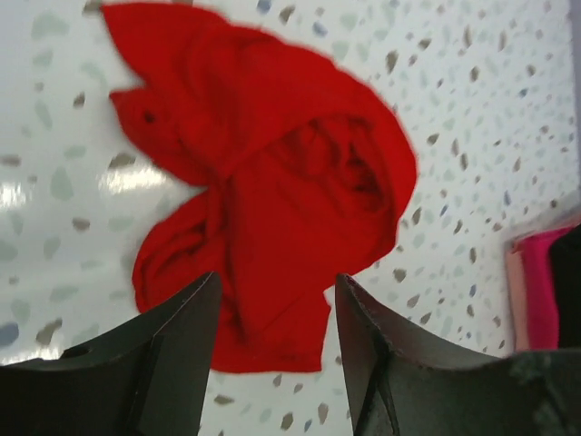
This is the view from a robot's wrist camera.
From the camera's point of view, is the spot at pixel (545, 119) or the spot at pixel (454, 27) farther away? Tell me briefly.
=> Farther: the spot at pixel (545, 119)
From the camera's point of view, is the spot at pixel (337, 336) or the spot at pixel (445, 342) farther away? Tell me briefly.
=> Farther: the spot at pixel (337, 336)
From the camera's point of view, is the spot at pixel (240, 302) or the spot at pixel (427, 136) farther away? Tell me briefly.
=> Farther: the spot at pixel (427, 136)
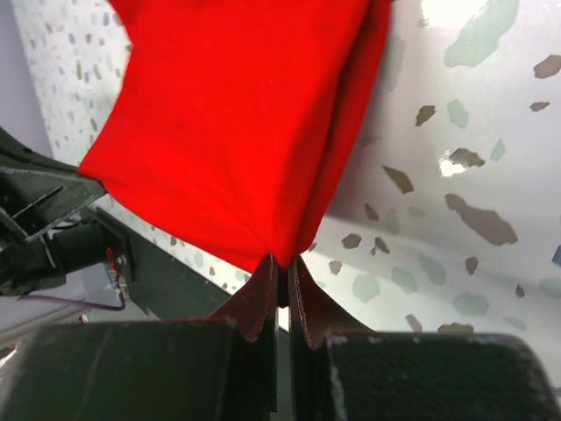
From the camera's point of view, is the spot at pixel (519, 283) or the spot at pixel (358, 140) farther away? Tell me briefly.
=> Farther: the spot at pixel (358, 140)
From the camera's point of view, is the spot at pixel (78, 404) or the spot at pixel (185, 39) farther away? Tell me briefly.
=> Farther: the spot at pixel (185, 39)
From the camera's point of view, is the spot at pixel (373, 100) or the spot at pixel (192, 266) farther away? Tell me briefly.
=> Farther: the spot at pixel (192, 266)
